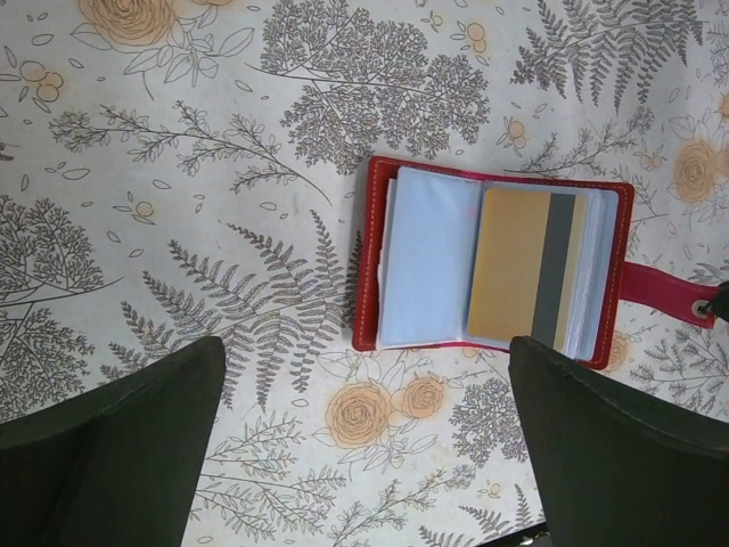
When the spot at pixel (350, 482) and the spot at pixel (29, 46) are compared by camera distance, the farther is the spot at pixel (350, 482).
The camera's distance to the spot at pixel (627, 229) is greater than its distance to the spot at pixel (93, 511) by 7.2 in.
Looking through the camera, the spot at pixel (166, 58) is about 9.1 in away.
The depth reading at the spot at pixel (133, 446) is 3.6 in.
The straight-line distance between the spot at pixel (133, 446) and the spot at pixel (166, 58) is 7.8 in.
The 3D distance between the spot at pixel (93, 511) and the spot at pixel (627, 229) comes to 10.6 in.
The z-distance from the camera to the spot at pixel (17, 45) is 8.3 in.
